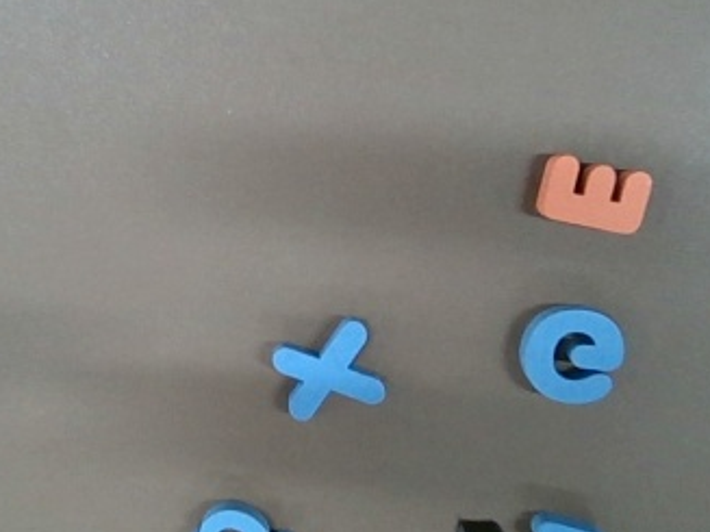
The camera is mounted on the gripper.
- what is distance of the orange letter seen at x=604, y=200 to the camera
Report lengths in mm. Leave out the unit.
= 262
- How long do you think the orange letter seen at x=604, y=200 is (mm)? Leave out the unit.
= 34
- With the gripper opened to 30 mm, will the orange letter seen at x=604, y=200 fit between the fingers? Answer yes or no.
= yes
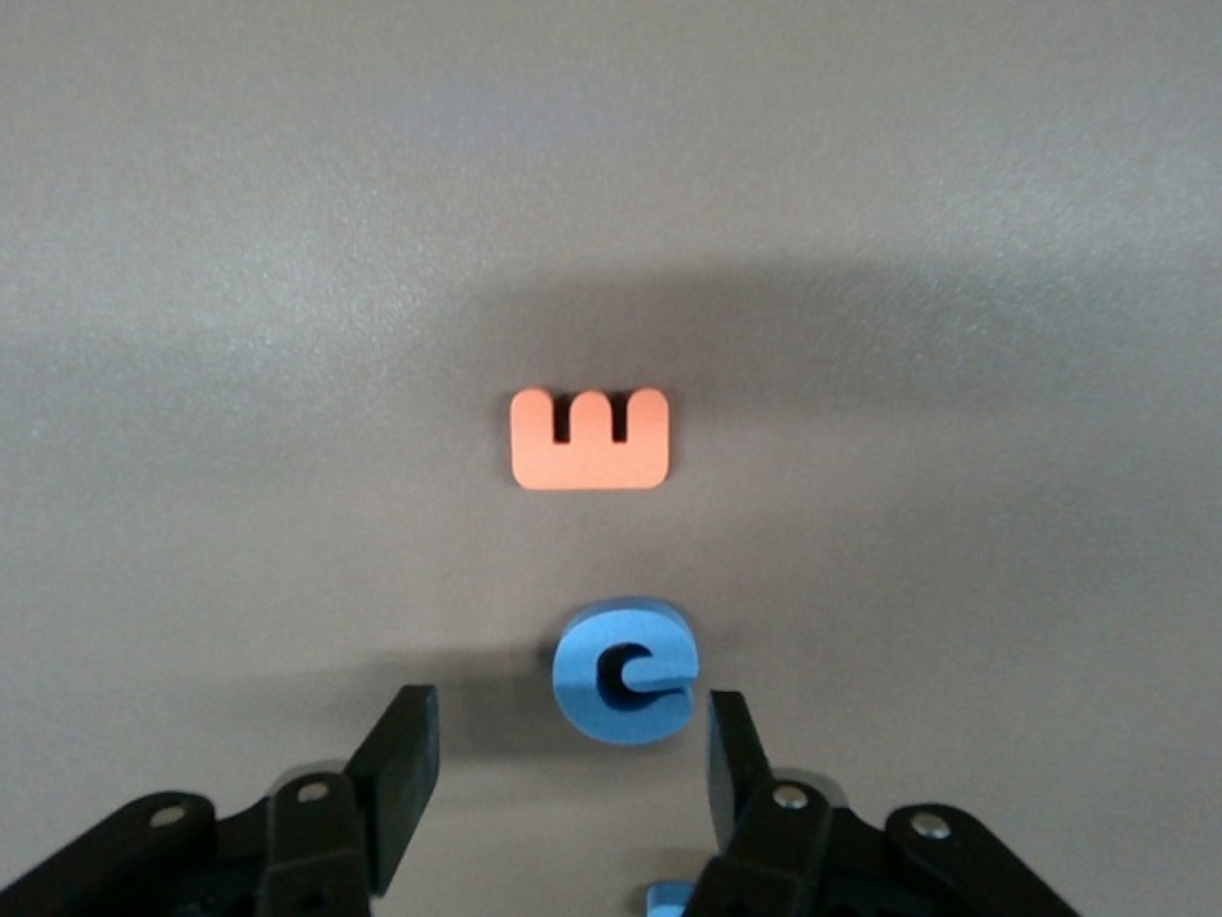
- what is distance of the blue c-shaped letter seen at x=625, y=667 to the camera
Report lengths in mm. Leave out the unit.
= 160
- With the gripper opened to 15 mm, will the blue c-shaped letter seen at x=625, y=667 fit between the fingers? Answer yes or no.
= no
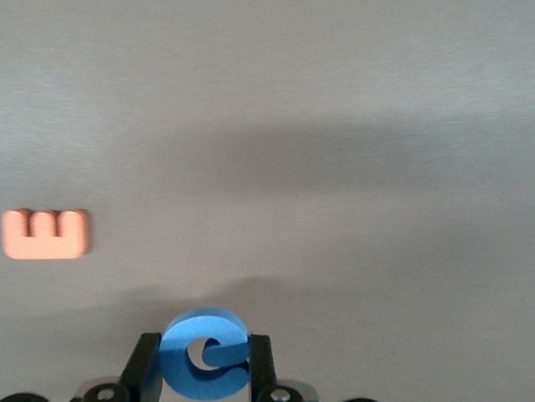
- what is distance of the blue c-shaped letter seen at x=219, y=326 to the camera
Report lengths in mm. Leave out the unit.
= 147
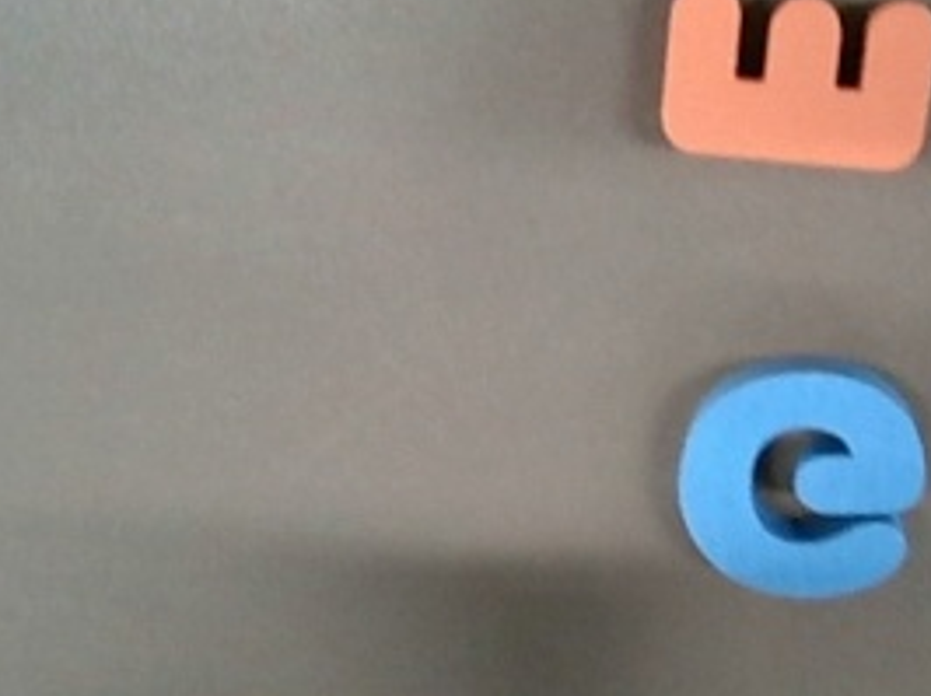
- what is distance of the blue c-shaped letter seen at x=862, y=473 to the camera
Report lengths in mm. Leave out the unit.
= 175
